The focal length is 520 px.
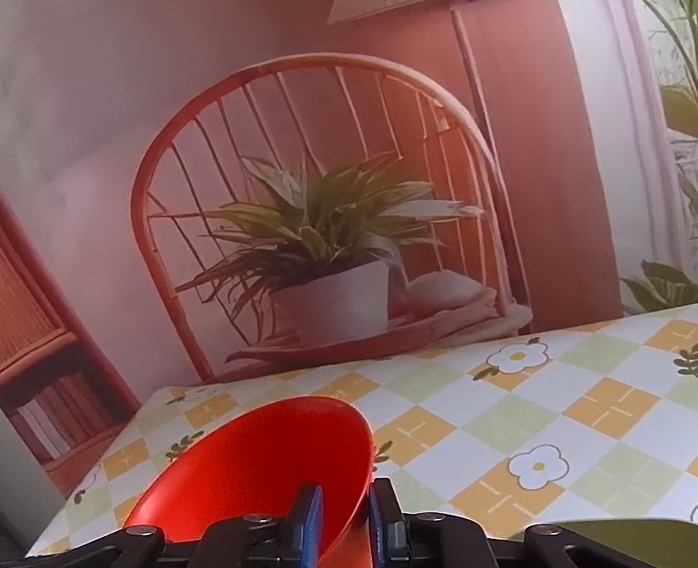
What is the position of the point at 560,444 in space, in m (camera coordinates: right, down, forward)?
(0.151, 0.109, 0.343)

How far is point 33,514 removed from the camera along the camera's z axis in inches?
46.86

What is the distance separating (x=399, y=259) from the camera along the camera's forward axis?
23.88 inches

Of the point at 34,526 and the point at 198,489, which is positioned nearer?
the point at 198,489

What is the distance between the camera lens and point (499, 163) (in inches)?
21.39

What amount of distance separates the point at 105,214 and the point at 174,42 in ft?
0.706

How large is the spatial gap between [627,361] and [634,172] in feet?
0.806

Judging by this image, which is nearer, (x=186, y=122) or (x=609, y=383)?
(x=609, y=383)

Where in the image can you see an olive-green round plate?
(686, 555)

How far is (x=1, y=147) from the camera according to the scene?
1.743 ft

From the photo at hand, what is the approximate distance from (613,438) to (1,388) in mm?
783

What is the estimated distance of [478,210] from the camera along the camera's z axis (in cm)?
57.1

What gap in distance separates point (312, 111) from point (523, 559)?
0.505 m

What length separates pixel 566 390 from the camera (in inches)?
15.53

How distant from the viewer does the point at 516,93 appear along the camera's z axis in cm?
50.7

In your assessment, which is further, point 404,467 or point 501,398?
point 501,398

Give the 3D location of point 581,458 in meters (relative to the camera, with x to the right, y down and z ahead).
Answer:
(0.159, 0.113, 0.322)

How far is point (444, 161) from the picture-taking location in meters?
0.548
